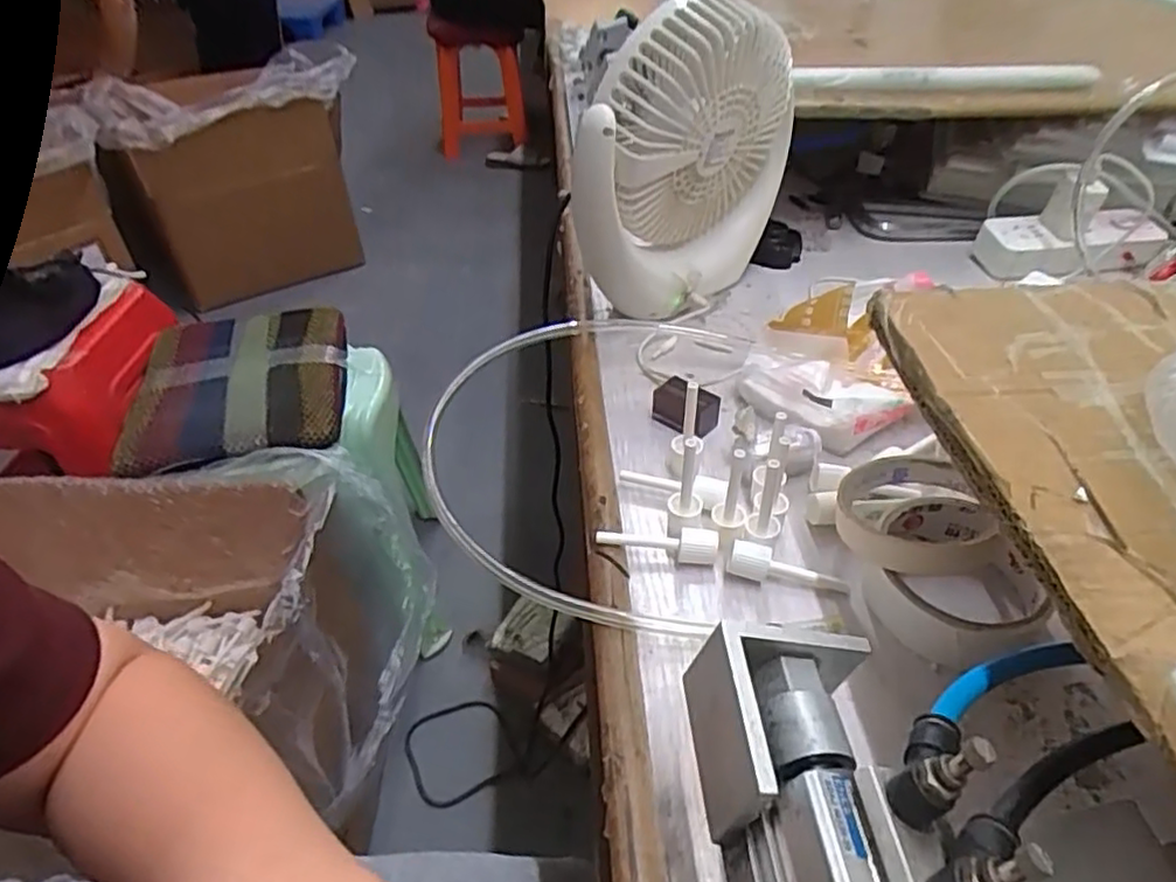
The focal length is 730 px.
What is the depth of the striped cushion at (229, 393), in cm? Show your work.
Endpoints: (125, 417), (346, 382)
Physical size ≈ 28.6 cm
Apparent size = √((346 - 125)² + (417 - 382)²) = 224 px
Distance from the camera = focal length × physical size / apparent size = 730 × 28.6 / 224 = 93.2 cm
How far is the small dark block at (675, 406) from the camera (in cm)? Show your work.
Endpoints: (652, 393), (717, 424)
Physical size ≈ 4.7 cm
Apparent size = √((717 - 652)² + (424 - 393)²) = 72 px
Distance from the camera = focal length × physical size / apparent size = 730 × 4.7 / 72 = 47.7 cm
